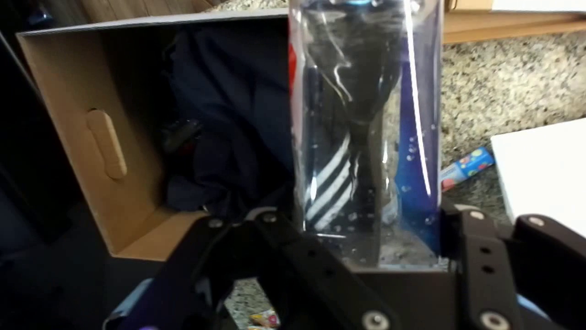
distance from the dark clothes located at (224, 123) to the spot at pixel (565, 248) = 403 mm
estimated depth of the dark clothes located at (224, 123) = 455 mm
further back: the spot at pixel (548, 37) or the spot at pixel (299, 234) = The spot at pixel (548, 37)
